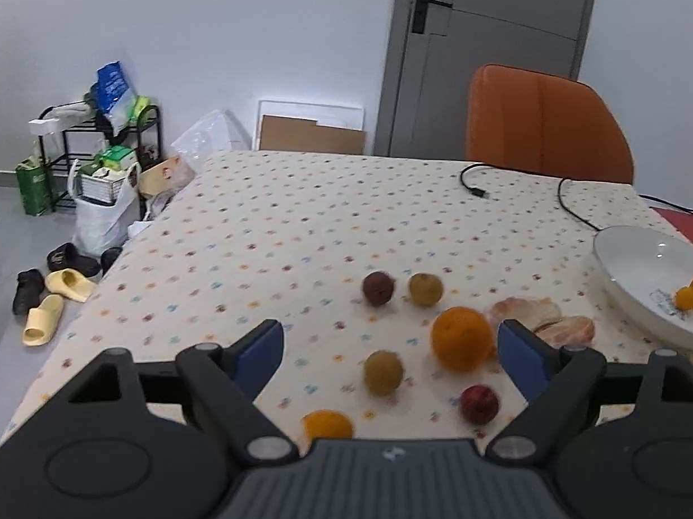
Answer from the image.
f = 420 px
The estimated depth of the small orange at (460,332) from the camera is 10.2 inches.
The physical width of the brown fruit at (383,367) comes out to 1.0 inches.
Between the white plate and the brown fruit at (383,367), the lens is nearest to the brown fruit.
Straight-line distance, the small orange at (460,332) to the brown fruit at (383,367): 2.2 inches.
